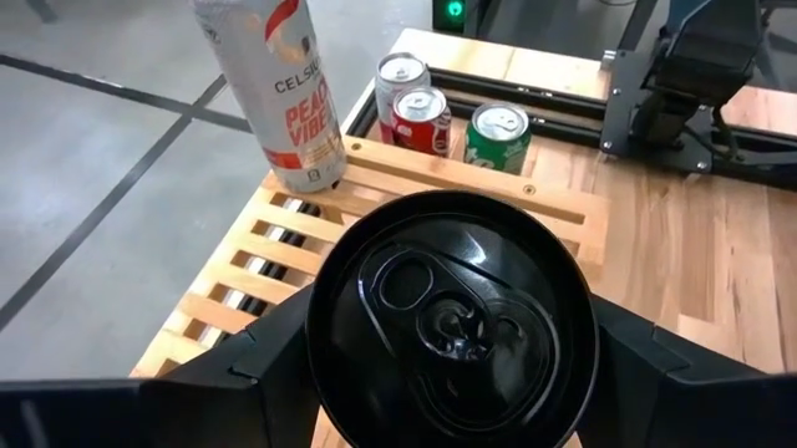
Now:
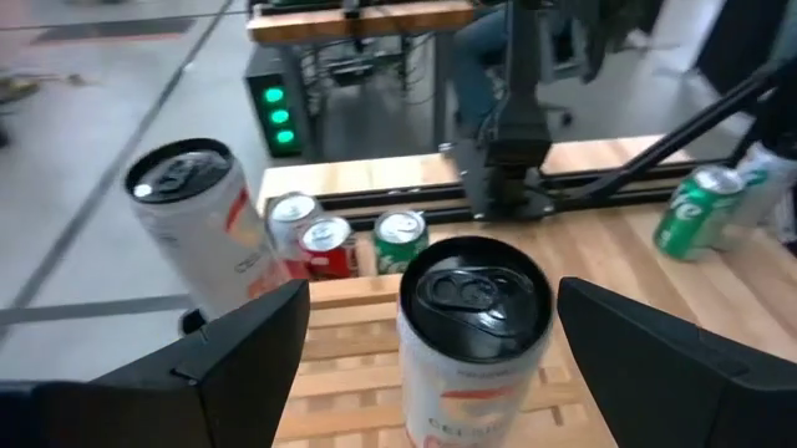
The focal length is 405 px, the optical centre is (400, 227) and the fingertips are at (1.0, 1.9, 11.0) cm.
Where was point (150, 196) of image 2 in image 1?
out of view
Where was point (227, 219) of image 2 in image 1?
[266, 25]
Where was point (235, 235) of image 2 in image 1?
[279, 48]
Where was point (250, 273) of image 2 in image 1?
[290, 96]
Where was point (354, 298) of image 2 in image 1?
[406, 170]
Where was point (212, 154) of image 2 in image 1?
out of view
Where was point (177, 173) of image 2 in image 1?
out of view
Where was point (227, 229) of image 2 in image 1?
[266, 37]
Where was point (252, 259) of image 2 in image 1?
[293, 82]
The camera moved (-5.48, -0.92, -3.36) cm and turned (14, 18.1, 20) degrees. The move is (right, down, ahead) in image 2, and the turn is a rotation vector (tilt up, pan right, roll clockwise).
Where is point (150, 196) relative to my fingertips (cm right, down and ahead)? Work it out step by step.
In image 1: out of view, so can't triangulate
Depth ≈ 19.6 cm
Right of the camera ≈ -12.3 cm
Down from the camera ≈ -1.5 cm
From the fingertips = (right, down, depth) - fingertips = (-12.3, -1.5, 19.6) - (1.0, 1.9, 11.0) = (-13.3, -3.4, 8.6) cm
Would the fingertips close on that exact spot? no
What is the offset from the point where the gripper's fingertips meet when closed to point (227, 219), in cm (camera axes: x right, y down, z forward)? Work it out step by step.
In image 1: (266, 25)
Lens distortion: small
Corrected for the turn = (266, 25) rotated by (-14, -18.1, -20) degrees = (66, 195)
Shift in x = 66 - 227 = -161 px
Pixels from centre = 66 - 400 = -334 px
Depth = (focal length × move right - pixels from centre × move ahead) / shift = (405 × (-5.48) - (-334) × (-3.36)) / (-161) = (-2219.4 - 1122.24) / (-161) = -3341.64 / (-161) = 20.8 cm
Right of the camera = (x - centre x) × depth / focal length = (227 - 400) × 20.8 / 405 = -8.9 cm
Down from the camera = (y - centre y) × depth / focal length = (219 - 227) × 20.8 / 405 = -0.4 cm
From the fingertips = (right, down, depth) - fingertips = (-8.9, -0.4, 20.8) - (1.0, 1.9, 11.0) = (-9.9, -2.3, 9.8) cm
Would the fingertips close on that exact spot? no
